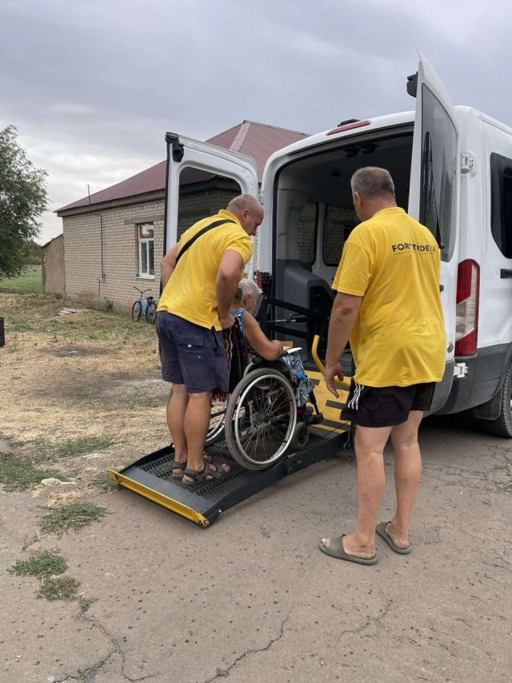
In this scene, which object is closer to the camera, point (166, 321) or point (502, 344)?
point (166, 321)

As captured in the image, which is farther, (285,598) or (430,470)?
(430,470)

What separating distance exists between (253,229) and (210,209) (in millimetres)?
517

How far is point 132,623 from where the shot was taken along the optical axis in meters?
2.27

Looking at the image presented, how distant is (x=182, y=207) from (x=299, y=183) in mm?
1553

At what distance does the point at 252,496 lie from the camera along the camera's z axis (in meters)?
3.42

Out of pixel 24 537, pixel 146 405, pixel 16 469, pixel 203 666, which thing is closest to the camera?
pixel 203 666

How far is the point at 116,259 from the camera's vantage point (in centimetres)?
1702

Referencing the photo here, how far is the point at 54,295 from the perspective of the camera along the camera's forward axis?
22.3m

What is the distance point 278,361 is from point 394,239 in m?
1.45

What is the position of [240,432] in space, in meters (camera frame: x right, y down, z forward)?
(-0.10, 0.61, 3.52)

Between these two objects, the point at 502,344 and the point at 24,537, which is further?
the point at 502,344

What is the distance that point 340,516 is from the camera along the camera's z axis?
10.6 feet

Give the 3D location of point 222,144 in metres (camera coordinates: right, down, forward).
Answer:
(-0.95, -5.65, 15.02)

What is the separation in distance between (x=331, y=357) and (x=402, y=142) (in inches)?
91.8

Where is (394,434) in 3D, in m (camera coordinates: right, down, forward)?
(0.73, 0.49, 2.78)

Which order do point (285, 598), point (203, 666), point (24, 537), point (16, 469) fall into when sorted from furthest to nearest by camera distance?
point (16, 469), point (24, 537), point (285, 598), point (203, 666)

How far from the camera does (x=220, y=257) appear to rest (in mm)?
3145

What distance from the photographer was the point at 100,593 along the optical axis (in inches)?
97.2

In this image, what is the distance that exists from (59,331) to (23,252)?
38.6ft

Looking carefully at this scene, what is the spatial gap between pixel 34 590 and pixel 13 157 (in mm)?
21943

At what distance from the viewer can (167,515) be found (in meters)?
3.22

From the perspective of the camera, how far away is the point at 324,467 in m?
4.00
